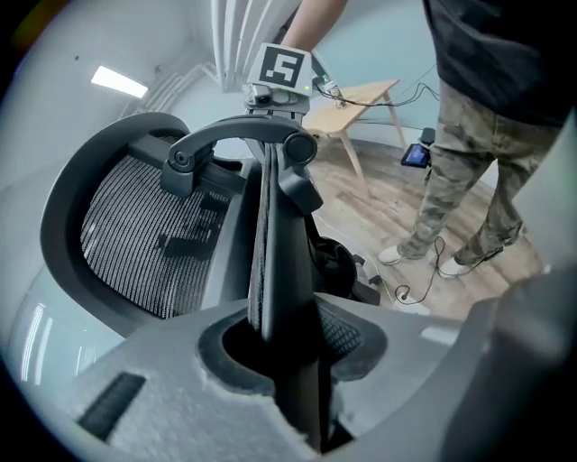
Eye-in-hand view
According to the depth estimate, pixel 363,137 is 1.55 m from the camera.
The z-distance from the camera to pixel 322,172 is 1.78 m.
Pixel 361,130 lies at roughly 1.54 m from the camera.
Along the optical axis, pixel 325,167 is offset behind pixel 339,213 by 0.47 m.
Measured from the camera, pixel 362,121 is 1.50 m away.
